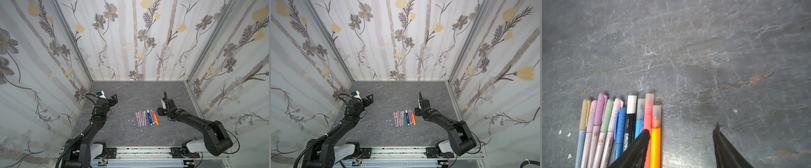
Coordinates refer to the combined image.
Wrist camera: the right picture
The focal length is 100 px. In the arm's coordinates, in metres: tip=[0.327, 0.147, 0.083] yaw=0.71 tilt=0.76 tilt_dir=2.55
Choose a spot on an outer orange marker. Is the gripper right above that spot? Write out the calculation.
Outer orange marker: at (655, 145)
Where the gripper would land: (689, 123)
Error right in the image ≈ -0.056 m
Error up in the image ≈ -0.032 m
Image right, in the arm's axes = (cos(yaw), sin(yaw)) = (cos(0.71), sin(0.71)) = (0.758, 0.652)
Image up, in the arm's axes = (-sin(yaw), cos(yaw)) = (-0.652, 0.758)
Move = error right · image right + error up · image up = -0.056 · (0.758, 0.652) + (-0.032) · (-0.652, 0.758) = (-0.022, -0.061) m
Target = tip + move = (0.327, 0.147) + (-0.022, -0.061) = (0.305, 0.086) m
Distance to move = √((-0.022)² + (-0.061)²) = 0.065 m
Lined up (within 0.02 m)? 0.065 ≥ 0.02, so no
